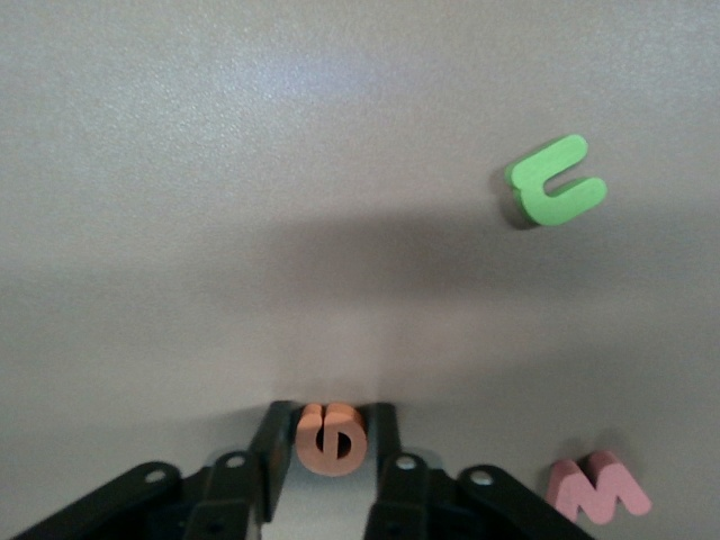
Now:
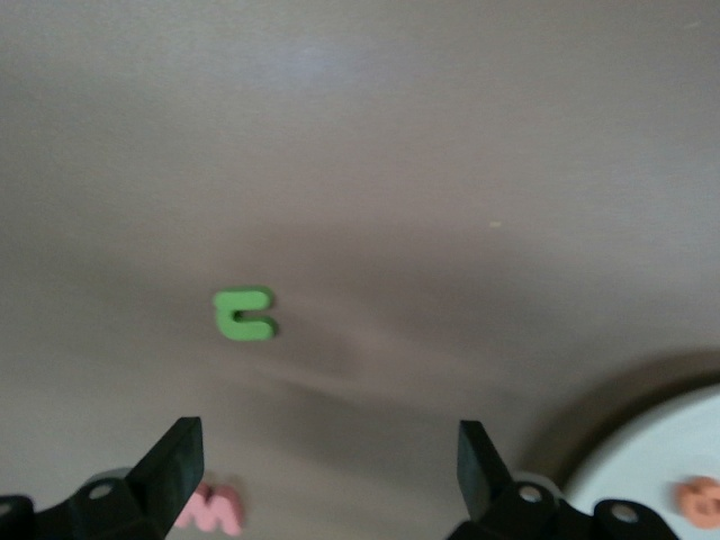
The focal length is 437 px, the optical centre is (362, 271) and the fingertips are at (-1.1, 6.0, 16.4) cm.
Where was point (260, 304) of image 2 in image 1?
[581, 153]
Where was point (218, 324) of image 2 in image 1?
[529, 211]
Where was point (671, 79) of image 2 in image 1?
out of view
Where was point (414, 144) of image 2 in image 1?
out of view
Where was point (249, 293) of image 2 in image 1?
[558, 143]
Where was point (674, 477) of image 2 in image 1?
out of view
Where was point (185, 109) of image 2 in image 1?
out of view
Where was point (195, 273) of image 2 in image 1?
[464, 162]
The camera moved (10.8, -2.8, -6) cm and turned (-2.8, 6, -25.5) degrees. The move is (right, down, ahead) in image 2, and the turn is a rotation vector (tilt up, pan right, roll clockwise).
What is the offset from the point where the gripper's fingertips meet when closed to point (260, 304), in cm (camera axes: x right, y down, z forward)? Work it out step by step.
Match in image 1: (581, 153)
Lens distortion: small
With the camera's turn undone = (581, 153) rotated by (2.8, -6, 25.5) degrees = (561, 229)
Disparity in x = 561 − 260 = 301 px
Pixels from centre = 561 − 362 = 199 px
Depth = (focal length × move right − pixels from centre × move ahead) ÷ disparity = (437 × 10.8 − 199 × (-6)) ÷ 301 = (4719.6 − (-1194)) ÷ 301 = 5913.6 ÷ 301 = 19.6 cm
Right of the camera = (x − centre x) × depth ÷ focal length = (260 − 362) × 19.6 ÷ 437 = -4.6 cm
Down from the camera = (y − centre y) × depth ÷ focal length = (304 − 271) × 19.6 ÷ 437 = 1.5 cm
From the fingertips = (right, down, depth) − fingertips = (-4.6, 1.5, 19.6) − (-1.1, 6.0, 16.4) = (-3.5, -4.5, 3.2) cm
Would closing now pinch that exact spot? no
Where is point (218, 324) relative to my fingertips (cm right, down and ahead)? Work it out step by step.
Match in image 1: (529, 211)
Lens distortion: small
With the camera's turn undone = (529, 211) rotated by (2.8, -6, 25.5) degrees = (494, 258)
Disparity in x = 494 − 218 = 276 px
Pixels from centre = 494 − 362 = 132 px
Depth = (focal length × move right − pixels from centre × move ahead) ÷ disparity = (437 × 10.8 − 132 × (-6)) ÷ 276 = (4719.6 − (-792)) ÷ 276 = 5511.6 ÷ 276 = 20.0 cm
Right of the camera = (x − centre x) × depth ÷ focal length = (218 − 362) × 20.0 ÷ 437 = -6.6 cm
Down from the camera = (y − centre y) × depth ÷ focal length = (324 − 271) × 20.0 ÷ 437 = 2.4 cm
From the fingertips = (right, down, depth) − fingertips = (-6.6, 2.4, 20.0) − (-1.1, 6.0, 16.4) = (-5.5, -3.6, 3.6) cm
Would closing now pinch that exact spot? no
